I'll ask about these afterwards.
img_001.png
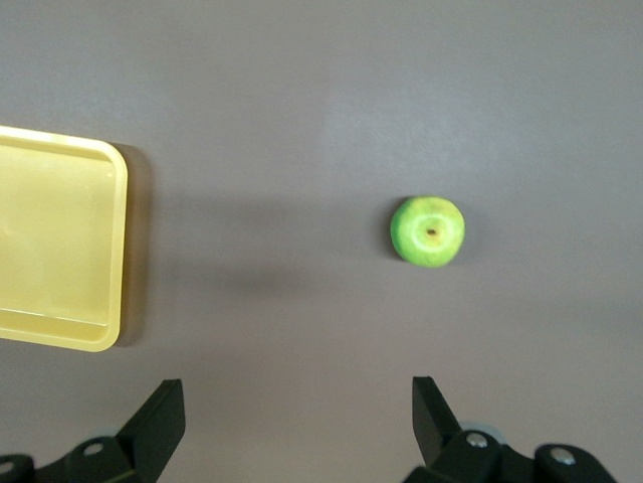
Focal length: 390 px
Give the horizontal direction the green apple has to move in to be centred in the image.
left

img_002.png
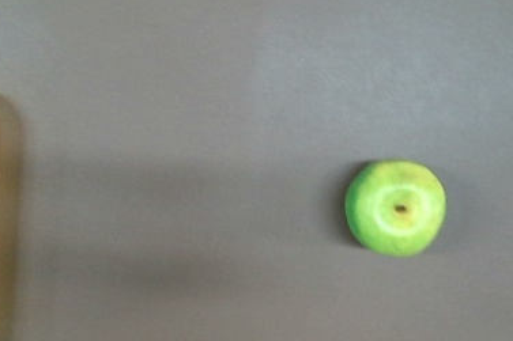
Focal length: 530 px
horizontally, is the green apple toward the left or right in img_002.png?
right

